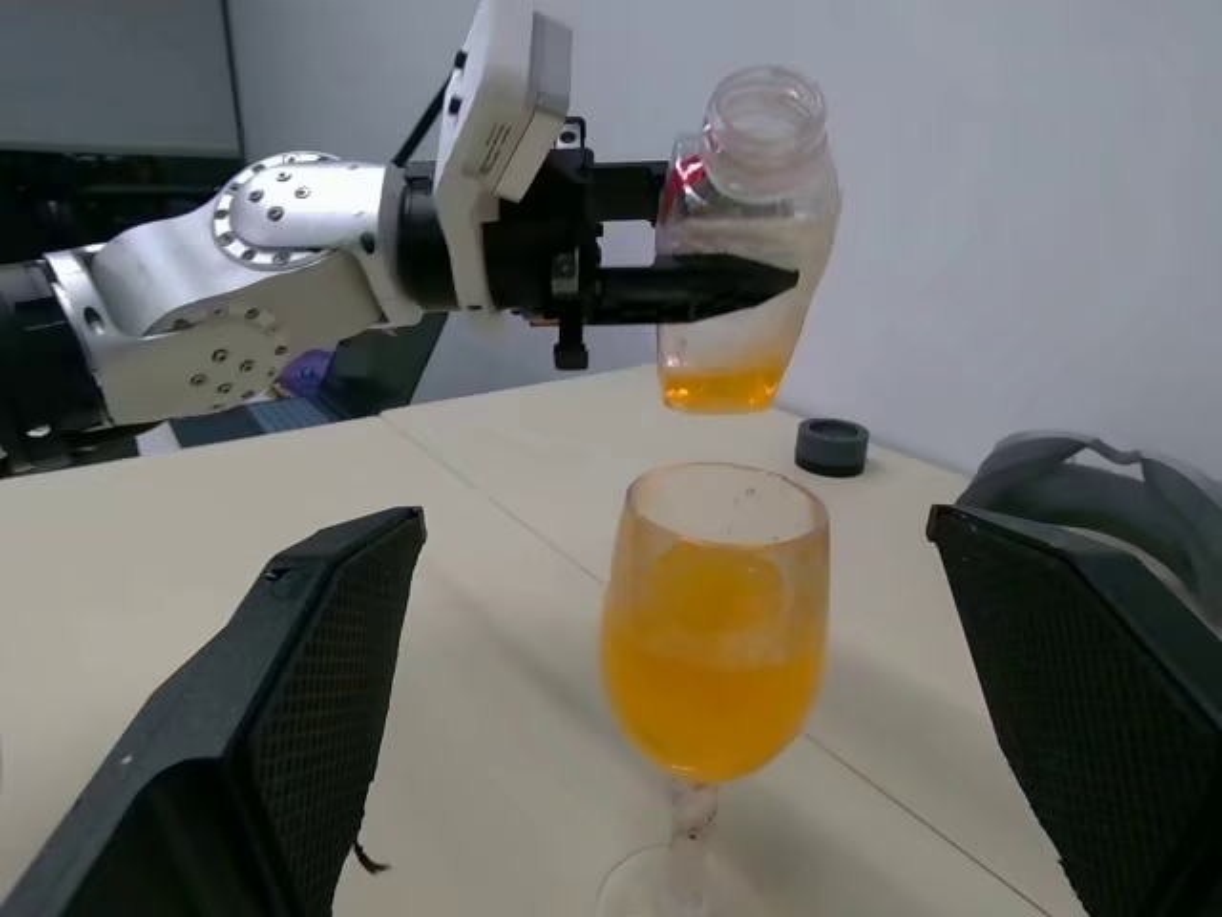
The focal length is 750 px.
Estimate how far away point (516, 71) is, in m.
0.199
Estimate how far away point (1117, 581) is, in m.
0.071
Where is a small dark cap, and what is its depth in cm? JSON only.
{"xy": [833, 444], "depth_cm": 66.8}
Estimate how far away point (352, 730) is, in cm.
7.6
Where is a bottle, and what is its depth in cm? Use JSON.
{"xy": [749, 241], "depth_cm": 25.3}
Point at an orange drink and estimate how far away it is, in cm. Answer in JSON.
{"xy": [715, 671], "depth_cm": 21.6}
